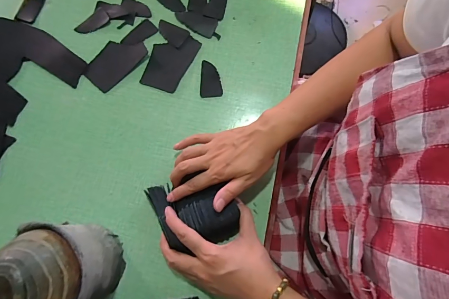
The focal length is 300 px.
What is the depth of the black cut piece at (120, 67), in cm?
51.6
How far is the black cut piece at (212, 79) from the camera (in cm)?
49.5
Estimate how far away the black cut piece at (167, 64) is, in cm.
51.6
